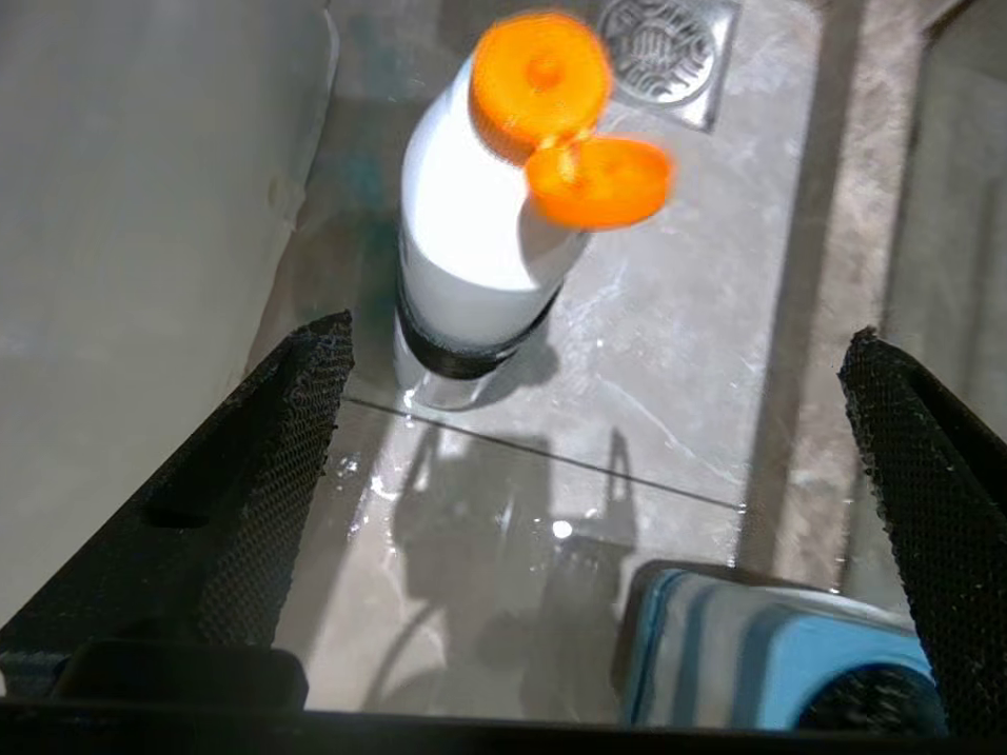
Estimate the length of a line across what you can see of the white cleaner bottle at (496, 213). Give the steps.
Physical size ≈ 5.8 cm
Edges: (413, 134), (563, 277)
Size in pixels = √((563 − 413)² + (277 − 134)²) = 207 px
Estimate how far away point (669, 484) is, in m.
0.414
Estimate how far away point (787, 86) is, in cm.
47.2
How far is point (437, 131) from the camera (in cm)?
17.7
